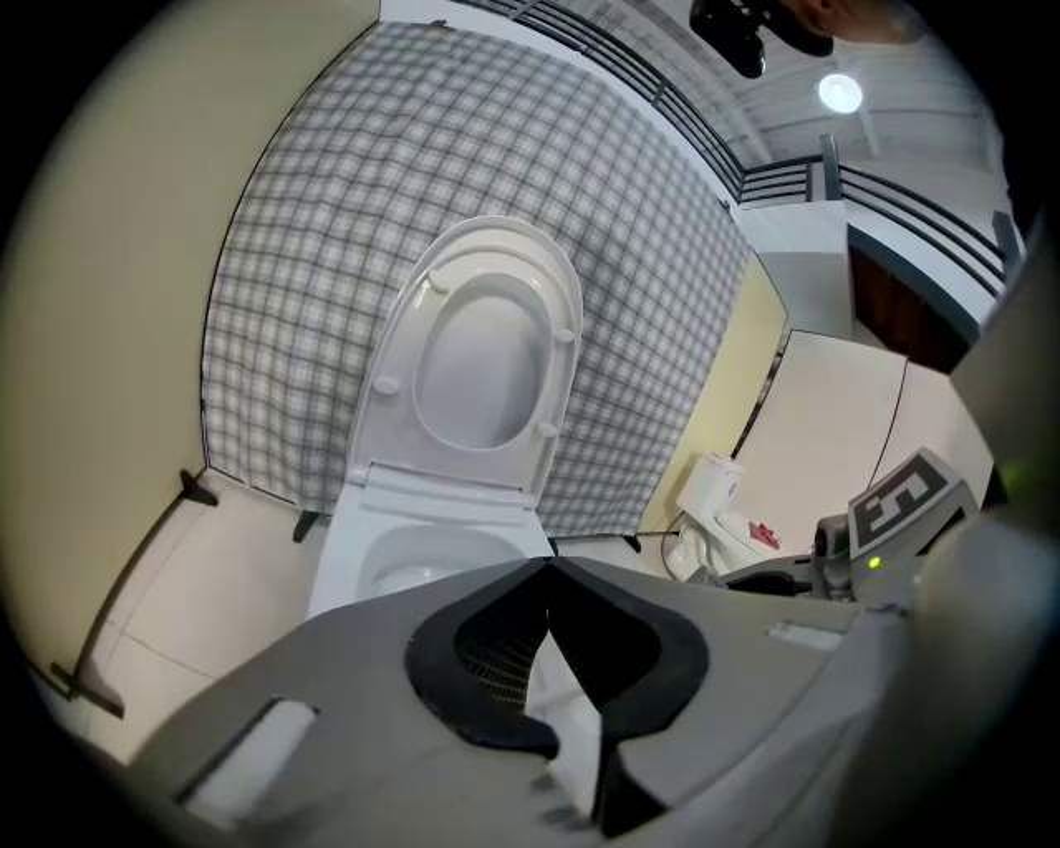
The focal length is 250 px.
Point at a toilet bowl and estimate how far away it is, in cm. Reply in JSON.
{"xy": [399, 562], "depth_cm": 36.9}
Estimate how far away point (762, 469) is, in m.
1.345
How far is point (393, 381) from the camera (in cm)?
35.9
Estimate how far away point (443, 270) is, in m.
0.355
